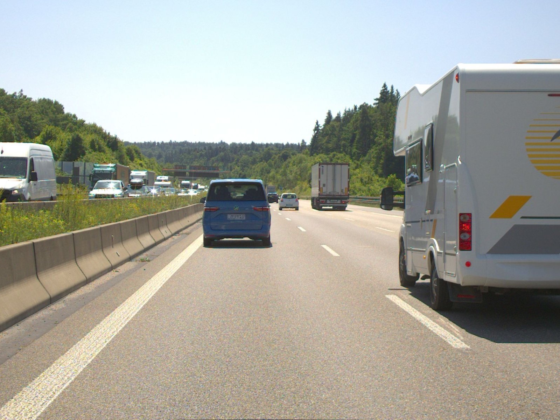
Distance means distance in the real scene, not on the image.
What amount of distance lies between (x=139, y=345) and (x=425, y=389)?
3.50 meters

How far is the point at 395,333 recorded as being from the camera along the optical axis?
12770 millimetres

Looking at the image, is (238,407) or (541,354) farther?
(541,354)

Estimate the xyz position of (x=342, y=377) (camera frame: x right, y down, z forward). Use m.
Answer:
(0.50, 1.34, 9.65)

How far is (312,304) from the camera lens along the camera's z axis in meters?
15.8

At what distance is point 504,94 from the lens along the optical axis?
12.1 meters

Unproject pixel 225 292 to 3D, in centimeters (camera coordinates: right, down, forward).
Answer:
(-78, 119, 1739)

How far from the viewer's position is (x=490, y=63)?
12.1 metres

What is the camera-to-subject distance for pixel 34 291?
14715mm

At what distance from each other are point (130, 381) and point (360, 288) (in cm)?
929

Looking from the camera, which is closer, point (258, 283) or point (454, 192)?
point (454, 192)

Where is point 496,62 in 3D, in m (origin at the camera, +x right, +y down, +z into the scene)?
(2.18, -1.47, 12.10)

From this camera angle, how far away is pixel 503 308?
1299 cm

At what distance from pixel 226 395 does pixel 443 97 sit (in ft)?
24.8

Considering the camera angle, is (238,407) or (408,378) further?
(408,378)

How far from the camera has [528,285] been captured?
11978 mm

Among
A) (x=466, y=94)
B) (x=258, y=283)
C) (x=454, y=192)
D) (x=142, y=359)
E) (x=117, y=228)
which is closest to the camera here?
(x=142, y=359)

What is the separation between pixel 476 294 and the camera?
13092 mm

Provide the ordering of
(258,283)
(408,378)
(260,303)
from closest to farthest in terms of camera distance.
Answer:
(408,378) → (260,303) → (258,283)

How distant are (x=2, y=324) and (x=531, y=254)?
18.0ft

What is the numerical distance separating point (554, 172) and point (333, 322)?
3.14 meters

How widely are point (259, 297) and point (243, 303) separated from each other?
859 mm

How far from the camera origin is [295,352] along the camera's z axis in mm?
11142
